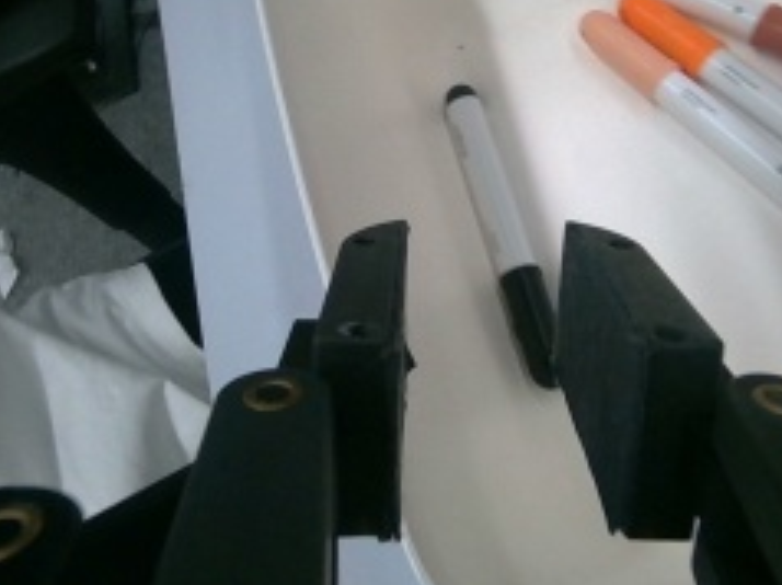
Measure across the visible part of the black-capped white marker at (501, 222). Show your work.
True size: about 12.5 cm
Endpoints: (459, 85), (552, 387)
Size in pixels = sqrt((552 - 459)^2 + (387 - 85)^2) = 316 px
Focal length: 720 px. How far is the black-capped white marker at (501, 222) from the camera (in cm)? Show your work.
Distance = focal length * true size / size in pixels = 720 * 12.5 / 316 = 28.5 cm
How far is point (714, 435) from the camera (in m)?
0.071
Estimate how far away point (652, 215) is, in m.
0.273
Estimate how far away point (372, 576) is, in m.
0.283
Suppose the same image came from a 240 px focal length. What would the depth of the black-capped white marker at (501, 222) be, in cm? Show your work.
Distance = focal length * true size / size in pixels = 240 * 12.5 / 316 = 9.5 cm
